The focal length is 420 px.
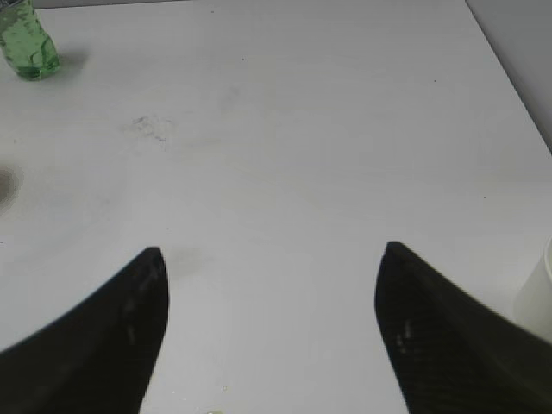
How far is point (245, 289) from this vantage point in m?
0.357

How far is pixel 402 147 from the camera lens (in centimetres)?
44.5

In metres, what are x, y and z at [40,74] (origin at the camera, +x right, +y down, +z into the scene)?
(-0.299, -0.147, 0.537)

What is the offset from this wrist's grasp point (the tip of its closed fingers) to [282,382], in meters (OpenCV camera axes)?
(0.004, 0.115, 0.192)

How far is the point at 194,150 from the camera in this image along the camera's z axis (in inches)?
17.86

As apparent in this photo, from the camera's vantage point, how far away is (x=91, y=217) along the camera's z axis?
0.407 m

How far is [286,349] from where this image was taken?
12.86 inches

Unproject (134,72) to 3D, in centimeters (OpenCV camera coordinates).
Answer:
(-18.1, -14.9, 53.7)

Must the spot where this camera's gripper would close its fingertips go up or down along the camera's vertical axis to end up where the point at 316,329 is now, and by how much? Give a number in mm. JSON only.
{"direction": "down", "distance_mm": 83}

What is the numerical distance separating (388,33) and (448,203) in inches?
10.83

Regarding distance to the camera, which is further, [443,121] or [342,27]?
[342,27]

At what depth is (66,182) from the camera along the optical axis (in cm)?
43.4

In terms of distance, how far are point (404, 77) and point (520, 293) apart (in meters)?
0.282

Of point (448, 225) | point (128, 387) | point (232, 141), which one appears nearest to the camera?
point (128, 387)

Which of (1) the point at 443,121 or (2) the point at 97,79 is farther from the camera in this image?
(2) the point at 97,79

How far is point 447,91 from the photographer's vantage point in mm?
492

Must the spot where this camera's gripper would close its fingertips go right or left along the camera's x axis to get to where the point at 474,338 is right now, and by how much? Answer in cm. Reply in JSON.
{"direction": "right", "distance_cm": 3.6}

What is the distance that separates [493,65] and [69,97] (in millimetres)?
513

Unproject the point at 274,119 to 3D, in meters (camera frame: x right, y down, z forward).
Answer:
(-0.004, -0.081, 0.478)

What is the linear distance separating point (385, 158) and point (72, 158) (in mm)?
330

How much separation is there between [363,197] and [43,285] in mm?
296

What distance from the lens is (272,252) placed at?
0.377 metres

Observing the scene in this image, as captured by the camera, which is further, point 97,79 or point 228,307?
point 97,79

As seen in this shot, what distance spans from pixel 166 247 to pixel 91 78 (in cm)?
27.9

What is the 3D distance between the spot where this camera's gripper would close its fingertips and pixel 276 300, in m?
0.238

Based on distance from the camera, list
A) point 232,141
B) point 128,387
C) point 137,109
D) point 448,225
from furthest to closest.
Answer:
point 137,109
point 232,141
point 448,225
point 128,387

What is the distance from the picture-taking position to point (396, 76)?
513 millimetres
